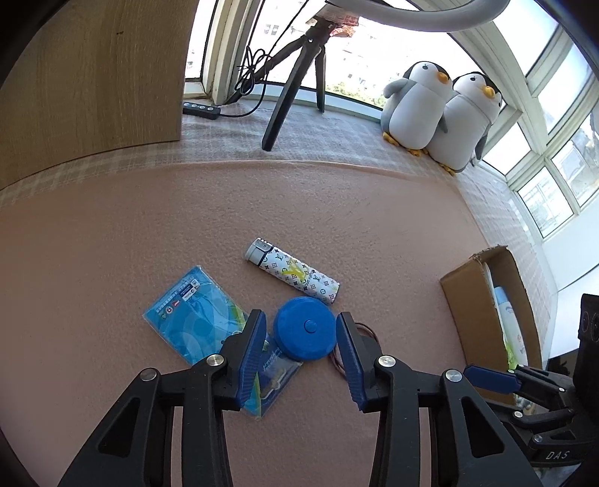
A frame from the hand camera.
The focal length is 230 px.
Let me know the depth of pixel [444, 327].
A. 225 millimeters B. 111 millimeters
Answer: A
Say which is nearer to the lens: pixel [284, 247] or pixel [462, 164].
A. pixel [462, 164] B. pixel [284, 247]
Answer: B
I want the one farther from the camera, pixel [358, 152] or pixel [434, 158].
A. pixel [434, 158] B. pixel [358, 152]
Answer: A
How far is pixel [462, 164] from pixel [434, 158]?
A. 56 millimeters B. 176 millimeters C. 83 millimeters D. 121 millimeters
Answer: C
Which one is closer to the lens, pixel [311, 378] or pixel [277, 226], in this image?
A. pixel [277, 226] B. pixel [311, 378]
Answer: B
